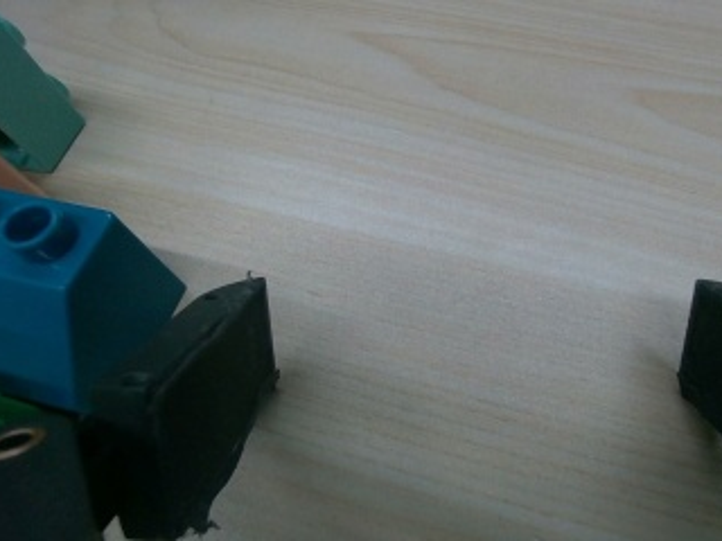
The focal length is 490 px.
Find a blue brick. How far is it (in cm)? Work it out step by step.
Position in the image: (68, 291)
Edge pixels: (38, 401), (77, 207)
Size in the image = √((77 − 38)² + (401 − 207)²) = 198 px
True size ≈ 3.5 cm
Distance from the camera = focal length × true size / size in the image = 490 × 3.5 / 198 = 8.7 cm
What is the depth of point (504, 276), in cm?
11.3
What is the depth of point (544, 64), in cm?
14.6
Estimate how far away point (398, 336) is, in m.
0.106
